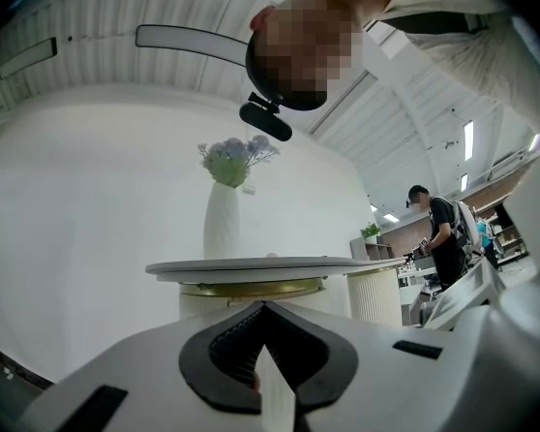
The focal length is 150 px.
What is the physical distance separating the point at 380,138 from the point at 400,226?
4.015m

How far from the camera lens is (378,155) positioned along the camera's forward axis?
2.299m

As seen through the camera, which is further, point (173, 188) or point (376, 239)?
point (376, 239)

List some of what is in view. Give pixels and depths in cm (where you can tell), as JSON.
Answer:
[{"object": "white vase", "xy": [223, 231], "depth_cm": 26.0}, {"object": "person", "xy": [442, 236]}]

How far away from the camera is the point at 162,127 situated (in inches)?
32.39

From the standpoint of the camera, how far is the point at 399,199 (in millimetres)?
3518

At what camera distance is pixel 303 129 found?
70.84 inches

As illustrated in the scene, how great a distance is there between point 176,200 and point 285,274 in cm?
75.8

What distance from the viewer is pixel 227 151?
1.003 ft

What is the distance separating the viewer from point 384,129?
1.806 meters

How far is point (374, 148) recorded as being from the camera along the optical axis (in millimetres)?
2176

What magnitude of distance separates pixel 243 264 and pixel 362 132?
8.737ft

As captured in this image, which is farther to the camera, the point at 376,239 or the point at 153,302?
the point at 376,239

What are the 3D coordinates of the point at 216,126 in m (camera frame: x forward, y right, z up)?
(1.062, -0.429, 0.738)

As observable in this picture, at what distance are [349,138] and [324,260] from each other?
255.6 cm

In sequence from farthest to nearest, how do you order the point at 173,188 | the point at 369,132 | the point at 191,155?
the point at 369,132 > the point at 191,155 > the point at 173,188

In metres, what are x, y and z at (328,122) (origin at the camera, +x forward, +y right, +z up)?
(1.704, 0.769, 1.238)

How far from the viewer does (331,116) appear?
1643 millimetres
